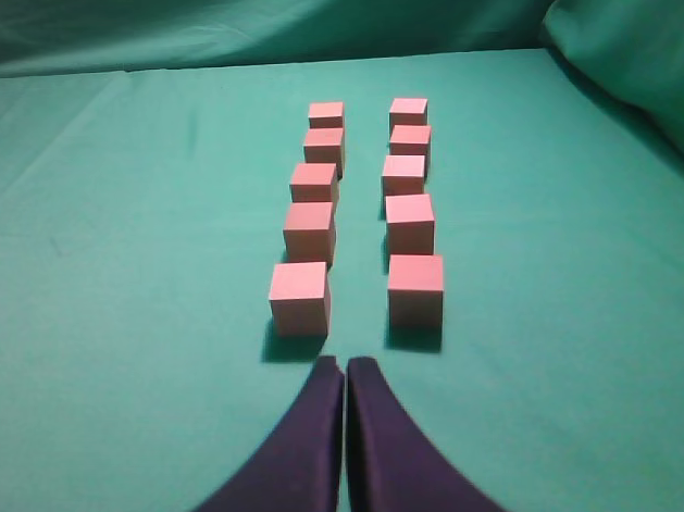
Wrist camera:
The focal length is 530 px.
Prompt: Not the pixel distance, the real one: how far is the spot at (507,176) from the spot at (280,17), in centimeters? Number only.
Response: 39.1

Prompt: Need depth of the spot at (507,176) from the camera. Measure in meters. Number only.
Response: 0.404

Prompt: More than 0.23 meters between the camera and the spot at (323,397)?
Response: No

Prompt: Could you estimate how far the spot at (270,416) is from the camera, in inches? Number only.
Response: 10.1

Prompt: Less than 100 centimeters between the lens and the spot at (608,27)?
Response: Yes

